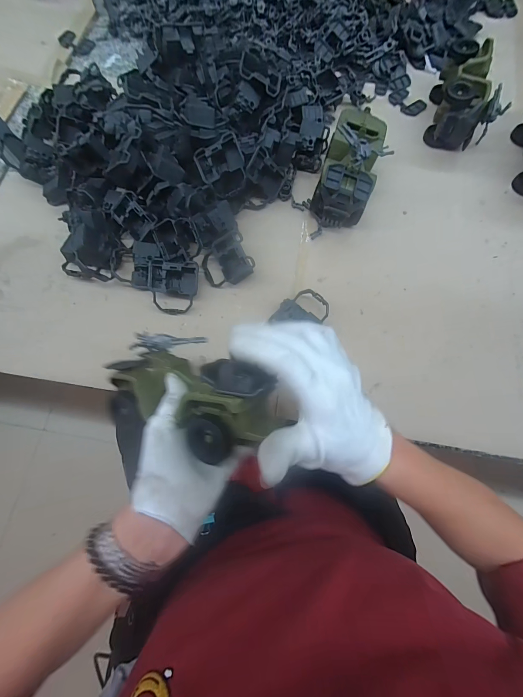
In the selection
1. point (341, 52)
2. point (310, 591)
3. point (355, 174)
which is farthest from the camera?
point (341, 52)

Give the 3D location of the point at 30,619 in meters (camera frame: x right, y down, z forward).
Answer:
(-0.174, 0.204, 0.218)

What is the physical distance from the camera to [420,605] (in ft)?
0.649

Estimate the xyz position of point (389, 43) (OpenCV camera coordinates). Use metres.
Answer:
(0.245, -0.584, 0.554)

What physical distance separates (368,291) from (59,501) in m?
1.323

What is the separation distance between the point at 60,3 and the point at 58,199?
558 millimetres

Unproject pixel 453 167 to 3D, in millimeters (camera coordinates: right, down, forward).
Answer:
(340, -319, 512)

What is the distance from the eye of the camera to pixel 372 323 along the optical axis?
422mm

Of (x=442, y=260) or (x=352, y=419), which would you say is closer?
(x=352, y=419)

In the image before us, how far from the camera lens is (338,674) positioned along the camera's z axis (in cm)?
16.3

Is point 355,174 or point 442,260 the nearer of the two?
point 355,174

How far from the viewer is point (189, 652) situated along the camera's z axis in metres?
0.193

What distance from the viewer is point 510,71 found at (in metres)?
0.584

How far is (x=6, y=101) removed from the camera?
1.831 feet

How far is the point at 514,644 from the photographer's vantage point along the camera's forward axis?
0.183m

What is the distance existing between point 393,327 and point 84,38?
2.930 ft

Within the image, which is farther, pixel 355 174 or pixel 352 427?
pixel 355 174

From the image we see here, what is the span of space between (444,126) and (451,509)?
1.876ft

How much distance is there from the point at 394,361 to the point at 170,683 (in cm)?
37.9

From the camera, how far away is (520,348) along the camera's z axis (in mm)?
405

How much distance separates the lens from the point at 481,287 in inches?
17.17

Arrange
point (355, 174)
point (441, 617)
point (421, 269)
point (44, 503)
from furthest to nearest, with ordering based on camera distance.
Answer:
point (44, 503) > point (421, 269) > point (355, 174) > point (441, 617)

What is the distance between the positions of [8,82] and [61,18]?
0.229 metres
